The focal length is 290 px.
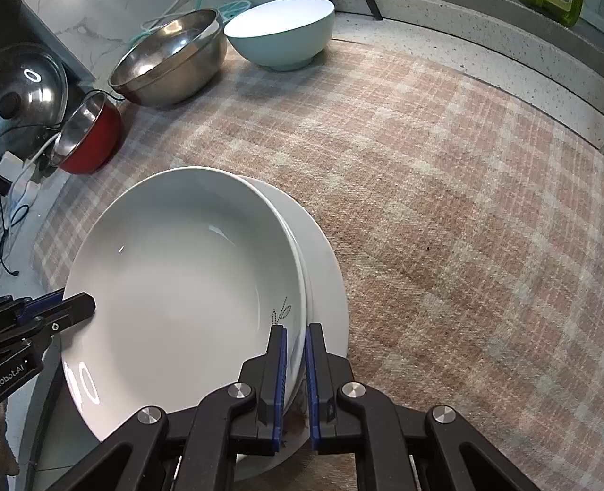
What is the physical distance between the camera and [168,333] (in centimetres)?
16.0

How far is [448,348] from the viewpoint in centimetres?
14.4

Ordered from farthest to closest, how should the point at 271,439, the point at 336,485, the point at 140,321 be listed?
the point at 140,321
the point at 336,485
the point at 271,439

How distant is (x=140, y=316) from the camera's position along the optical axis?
0.550 ft

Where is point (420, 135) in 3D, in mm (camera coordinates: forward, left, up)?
(196, -89, 83)

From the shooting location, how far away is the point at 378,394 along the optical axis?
0.239 feet

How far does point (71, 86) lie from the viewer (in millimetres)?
452

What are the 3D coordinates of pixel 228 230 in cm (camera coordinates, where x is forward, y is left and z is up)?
(16.3, 4.2, 0.9)

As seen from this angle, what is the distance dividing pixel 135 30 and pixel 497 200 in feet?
2.274

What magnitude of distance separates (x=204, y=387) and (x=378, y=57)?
0.314m

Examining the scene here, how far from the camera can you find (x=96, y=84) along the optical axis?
415 mm

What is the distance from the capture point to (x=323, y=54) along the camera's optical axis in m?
0.262

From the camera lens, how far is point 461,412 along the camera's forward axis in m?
0.128

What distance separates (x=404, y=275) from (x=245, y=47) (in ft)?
0.765

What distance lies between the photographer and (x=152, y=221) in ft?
0.585

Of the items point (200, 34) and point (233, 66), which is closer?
point (200, 34)

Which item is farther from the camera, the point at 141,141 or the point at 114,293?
the point at 141,141

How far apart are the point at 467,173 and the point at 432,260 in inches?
2.82

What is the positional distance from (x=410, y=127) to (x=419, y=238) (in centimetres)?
9.3

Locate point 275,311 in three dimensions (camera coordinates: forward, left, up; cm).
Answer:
(14.0, 1.3, -3.2)

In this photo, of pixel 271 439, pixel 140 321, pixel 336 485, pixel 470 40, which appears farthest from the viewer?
pixel 470 40

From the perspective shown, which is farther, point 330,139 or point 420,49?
point 420,49

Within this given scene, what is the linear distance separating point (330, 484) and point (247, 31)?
35.5 cm
